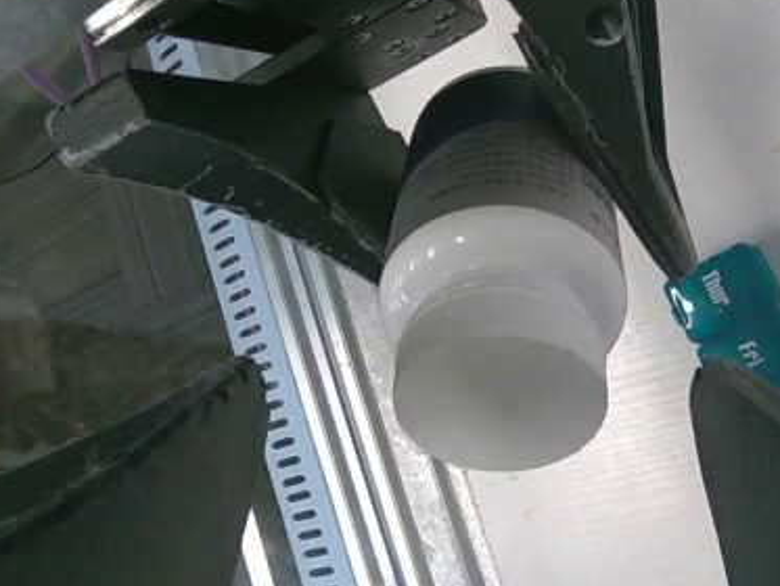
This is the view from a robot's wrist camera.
<question>How wide must the gripper open to fit around the white bottle? (in inches) Use a full sentence.</question>
<answer>The physical width of the white bottle comes out to 1.9in.</answer>
<question>For my lab report, what is the width of the white cap? (in inches) Use a full sentence.</question>
<answer>The breadth of the white cap is about 1.4in.</answer>
<question>Please give distance of the white bottle @ (500, 289) from the white cap @ (500, 363). (in inches) Use a full sentence.</question>
<answer>From the white bottle @ (500, 289) to the white cap @ (500, 363) it is 0.5in.</answer>
<question>At what distance from the camera does the white bottle appear? (in inches) Use a full sentence.</question>
<answer>The z-distance from the camera to the white bottle is 5.7in.</answer>
